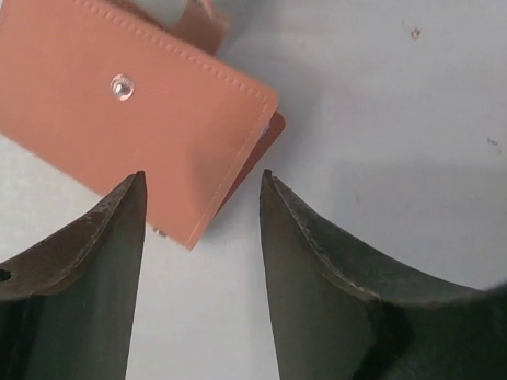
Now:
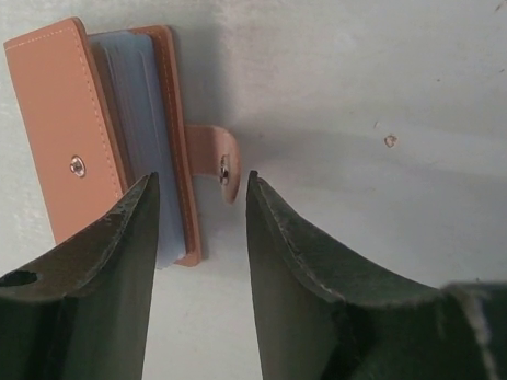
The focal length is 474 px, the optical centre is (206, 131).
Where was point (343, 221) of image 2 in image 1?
[381, 112]
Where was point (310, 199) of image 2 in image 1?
[351, 98]
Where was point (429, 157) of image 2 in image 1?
[446, 43]
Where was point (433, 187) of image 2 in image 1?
[450, 68]
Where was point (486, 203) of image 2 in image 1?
[489, 73]
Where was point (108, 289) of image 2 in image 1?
on the gripper
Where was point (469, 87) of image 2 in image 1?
out of view
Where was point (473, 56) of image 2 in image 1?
out of view
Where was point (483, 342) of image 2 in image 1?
on the gripper
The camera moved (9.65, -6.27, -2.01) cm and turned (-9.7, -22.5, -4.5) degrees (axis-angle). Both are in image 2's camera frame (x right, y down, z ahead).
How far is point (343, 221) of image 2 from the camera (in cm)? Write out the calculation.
Same point in image 1: (381, 112)
Lens distortion: small
With the camera's turn undone = (381, 112) rotated by (9.7, 22.5, 4.5) degrees = (658, 39)
Parallax in x = 658 - 343 = 315 px
Pixels from centre = 658 - 206 = 452 px
Depth = (focal length * move right - pixels from centre * move ahead) / parallax = (474 * 9.65 - 452 * (-2.01)) / 315 = (4574.1 - (-908.52)) / 315 = 5482.62 / 315 = 17.4 cm
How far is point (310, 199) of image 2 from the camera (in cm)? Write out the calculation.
Same point in image 1: (351, 98)
Lens distortion: small
With the camera's turn undone = (351, 98) rotated by (9.7, 22.5, 4.5) degrees = (613, 20)
Parallax in x = 613 - 310 = 303 px
Pixels from centre = 613 - 206 = 407 px
Depth = (focal length * move right - pixels from centre * move ahead) / parallax = (474 * 9.65 - 407 * (-2.01)) / 303 = (4574.1 - (-818.07)) / 303 = 5392.17 / 303 = 17.8 cm
